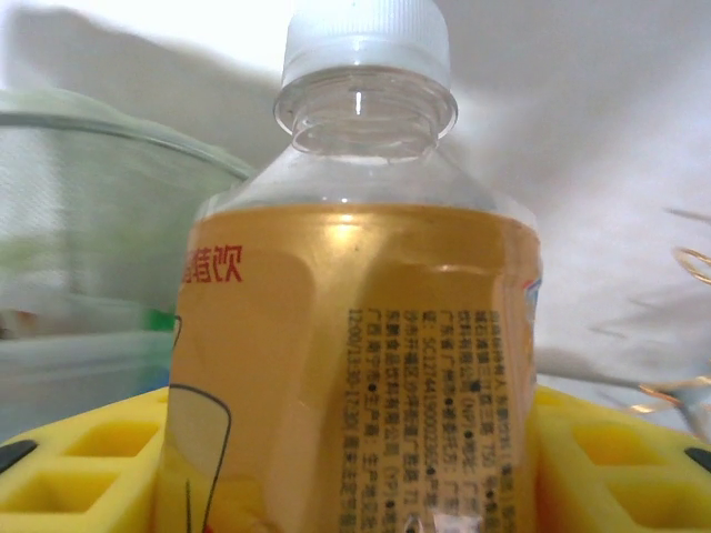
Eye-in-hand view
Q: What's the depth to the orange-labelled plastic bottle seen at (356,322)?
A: 5.7 cm
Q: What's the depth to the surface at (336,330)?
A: 5.7 cm
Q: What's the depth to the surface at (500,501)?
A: 5.5 cm
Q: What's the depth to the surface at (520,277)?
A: 6.7 cm
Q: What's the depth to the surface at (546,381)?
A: 65.2 cm
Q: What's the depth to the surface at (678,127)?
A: 37.5 cm
